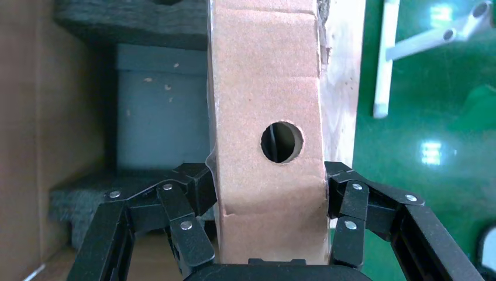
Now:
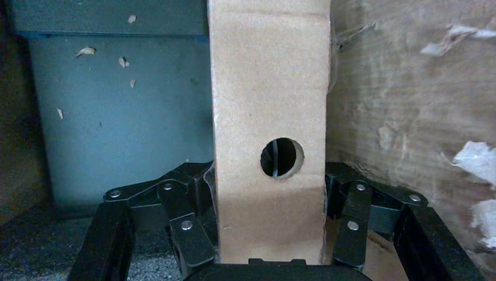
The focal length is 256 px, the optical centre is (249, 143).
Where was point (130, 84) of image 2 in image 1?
[169, 99]
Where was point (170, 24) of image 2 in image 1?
[196, 68]
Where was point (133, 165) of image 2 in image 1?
[165, 149]
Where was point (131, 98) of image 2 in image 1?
[169, 108]
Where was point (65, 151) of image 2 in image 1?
[127, 136]
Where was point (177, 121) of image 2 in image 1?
[194, 124]
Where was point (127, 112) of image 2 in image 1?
[166, 116]
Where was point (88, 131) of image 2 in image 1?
[142, 125]
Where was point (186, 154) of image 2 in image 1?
[198, 145]
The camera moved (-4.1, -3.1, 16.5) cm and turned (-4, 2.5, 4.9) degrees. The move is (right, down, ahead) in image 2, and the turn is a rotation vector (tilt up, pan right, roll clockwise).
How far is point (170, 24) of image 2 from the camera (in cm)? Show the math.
In image 1: (196, 68)
Lens distortion: small
Without the rotation = (196, 68) rotated by (4, -2.5, -4.9) degrees = (176, 53)
Parallax in y = 53 - 24 = 29 px
Pixels from centre = 53 - 143 = -90 px
Depth = (focal length * move down - pixels from centre * move ahead) / parallax = (256 * (-3.1) - (-90) * 16.5) / 29 = (-793.6 - (-1485)) / 29 = 691.4 / 29 = 23.8 cm
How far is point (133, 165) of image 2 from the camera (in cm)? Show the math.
In image 1: (165, 149)
Lens distortion: small
Without the rotation = (165, 149) rotated by (4, -2.5, -4.9) degrees = (153, 139)
Parallax in y = 139 - 165 = -26 px
Pixels from centre = 139 - 143 = -4 px
Depth = (focal length * move down - pixels from centre * move ahead) / parallax = (256 * (-3.1) - (-4) * 16.5) / (-26) = (-793.6 - (-66)) / (-26) = -727.6 / (-26) = 28.0 cm
